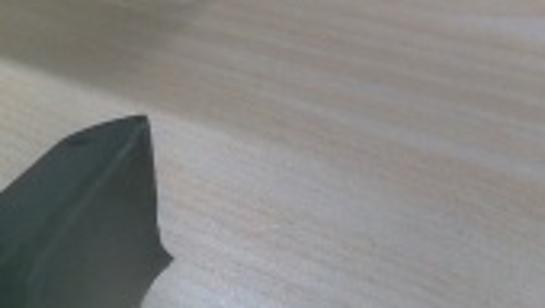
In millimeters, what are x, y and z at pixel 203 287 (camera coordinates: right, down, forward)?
(-12, 24, 131)

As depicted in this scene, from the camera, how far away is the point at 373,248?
0.421 ft

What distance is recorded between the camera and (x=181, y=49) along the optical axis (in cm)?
16.8

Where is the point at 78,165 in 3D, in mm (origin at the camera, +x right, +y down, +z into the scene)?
(-22, 1, 83)

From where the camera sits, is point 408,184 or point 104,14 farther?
point 104,14

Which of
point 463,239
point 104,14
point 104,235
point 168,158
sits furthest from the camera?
point 104,14

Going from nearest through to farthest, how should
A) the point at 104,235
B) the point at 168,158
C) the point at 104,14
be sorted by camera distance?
1. the point at 104,235
2. the point at 168,158
3. the point at 104,14

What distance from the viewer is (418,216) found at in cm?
13.0

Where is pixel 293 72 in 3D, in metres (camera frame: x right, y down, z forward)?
(0.005, -0.019, 0.158)

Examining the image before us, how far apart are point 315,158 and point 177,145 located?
1.18 inches

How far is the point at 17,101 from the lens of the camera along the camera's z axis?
6.62 inches

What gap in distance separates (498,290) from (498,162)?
0.03 m

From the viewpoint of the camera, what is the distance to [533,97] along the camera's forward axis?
141 mm

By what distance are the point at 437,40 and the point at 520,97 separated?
0.03 m

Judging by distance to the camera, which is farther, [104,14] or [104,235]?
[104,14]

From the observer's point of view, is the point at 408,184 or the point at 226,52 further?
the point at 226,52

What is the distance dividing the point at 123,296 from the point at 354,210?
0.184ft

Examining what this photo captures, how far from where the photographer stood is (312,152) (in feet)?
0.47

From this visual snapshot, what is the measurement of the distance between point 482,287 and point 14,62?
12.2 centimetres

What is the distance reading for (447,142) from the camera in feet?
0.45

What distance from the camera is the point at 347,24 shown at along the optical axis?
0.540ft

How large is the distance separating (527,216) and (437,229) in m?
0.02

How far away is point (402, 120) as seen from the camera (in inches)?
5.67
